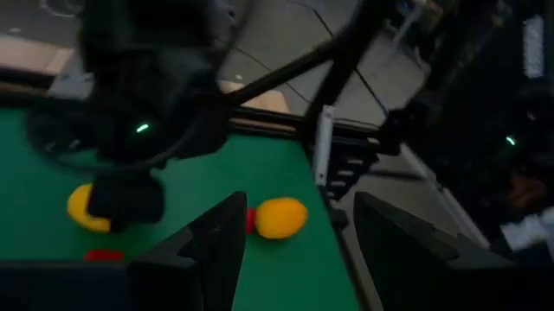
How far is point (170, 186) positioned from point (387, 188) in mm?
1868

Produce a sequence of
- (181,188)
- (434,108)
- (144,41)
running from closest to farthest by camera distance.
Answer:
(144,41)
(181,188)
(434,108)

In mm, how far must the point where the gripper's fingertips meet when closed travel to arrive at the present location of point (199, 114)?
136

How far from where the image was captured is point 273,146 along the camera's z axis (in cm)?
56.5

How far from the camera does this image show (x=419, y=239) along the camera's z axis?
0.068 m

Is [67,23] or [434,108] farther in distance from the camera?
[67,23]

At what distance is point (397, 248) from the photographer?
76 mm

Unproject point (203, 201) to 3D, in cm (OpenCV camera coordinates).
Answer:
(-11.3, 6.6, 42.3)

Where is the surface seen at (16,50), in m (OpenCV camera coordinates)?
(-0.468, -0.192, 0.496)

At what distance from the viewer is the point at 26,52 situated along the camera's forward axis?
1.643 ft

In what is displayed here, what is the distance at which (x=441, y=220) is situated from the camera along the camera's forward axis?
198.6cm

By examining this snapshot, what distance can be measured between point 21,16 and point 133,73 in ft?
8.141

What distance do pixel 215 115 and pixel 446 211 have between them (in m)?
2.303

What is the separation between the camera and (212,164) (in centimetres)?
47.9

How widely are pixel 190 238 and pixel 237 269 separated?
0.028 metres

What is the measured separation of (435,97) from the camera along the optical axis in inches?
22.79

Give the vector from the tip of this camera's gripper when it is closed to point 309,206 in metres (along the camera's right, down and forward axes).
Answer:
(0.043, 0.064, 0.379)

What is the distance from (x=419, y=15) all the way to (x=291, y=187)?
4803 millimetres

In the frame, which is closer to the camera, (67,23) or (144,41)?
(144,41)

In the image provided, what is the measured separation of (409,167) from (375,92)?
1.030m

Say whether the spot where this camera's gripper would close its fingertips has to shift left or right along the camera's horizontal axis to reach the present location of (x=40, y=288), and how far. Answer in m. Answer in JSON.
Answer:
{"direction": "left", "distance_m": 0.041}

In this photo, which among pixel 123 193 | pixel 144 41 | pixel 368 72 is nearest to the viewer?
pixel 144 41

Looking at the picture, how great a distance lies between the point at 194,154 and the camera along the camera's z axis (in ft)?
0.747

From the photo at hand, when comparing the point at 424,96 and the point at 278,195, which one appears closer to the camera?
the point at 278,195

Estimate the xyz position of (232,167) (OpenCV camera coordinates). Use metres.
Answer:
(-0.081, 0.016, 0.491)

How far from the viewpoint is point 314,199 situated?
502mm

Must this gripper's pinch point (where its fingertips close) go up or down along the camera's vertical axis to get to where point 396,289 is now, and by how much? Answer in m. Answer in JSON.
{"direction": "down", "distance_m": 0.018}
